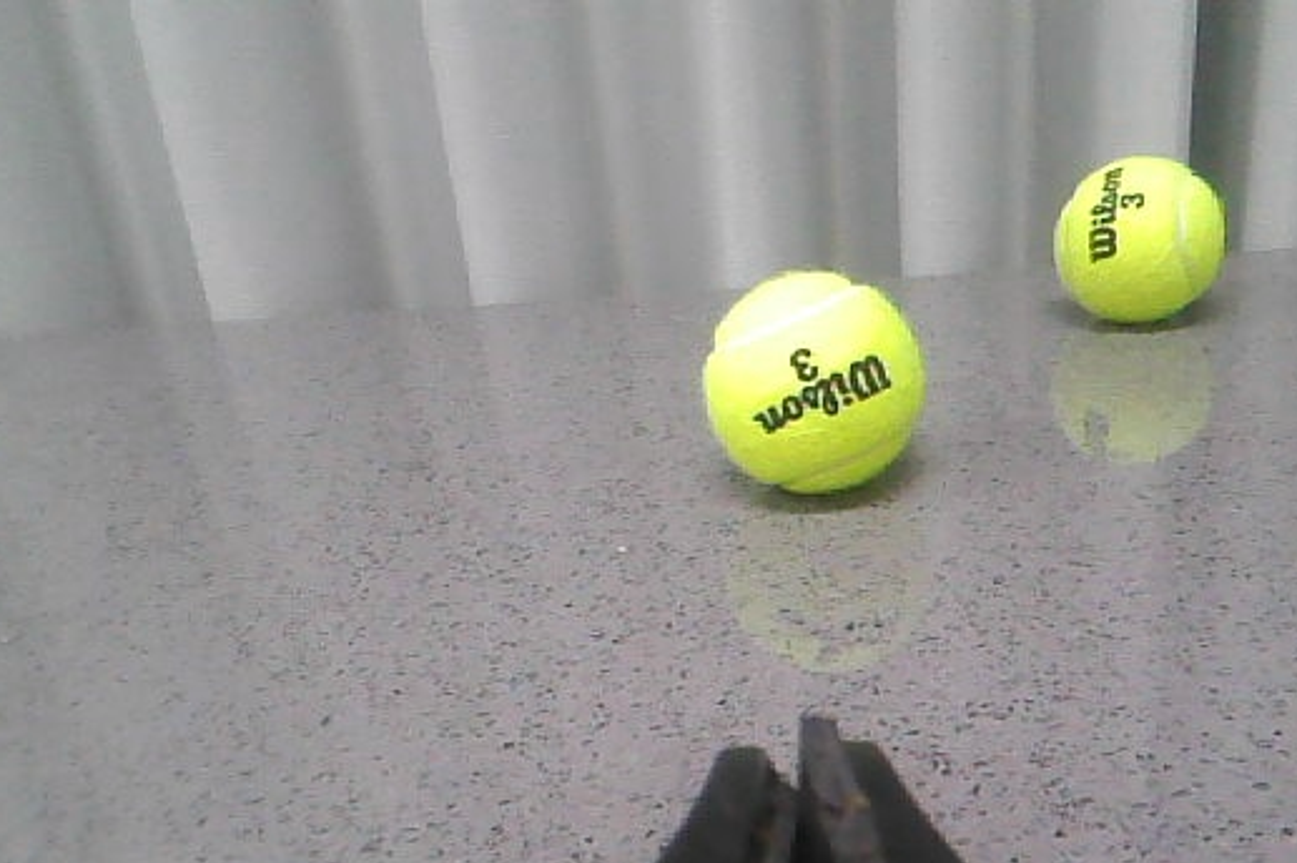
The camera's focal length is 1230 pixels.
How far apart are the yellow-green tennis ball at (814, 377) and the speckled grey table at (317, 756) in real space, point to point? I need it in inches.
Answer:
6.4
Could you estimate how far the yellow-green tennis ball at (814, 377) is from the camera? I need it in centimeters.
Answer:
34.6
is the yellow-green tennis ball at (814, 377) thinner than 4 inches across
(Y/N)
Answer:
Y
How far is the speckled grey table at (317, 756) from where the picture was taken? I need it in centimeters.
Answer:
27.1
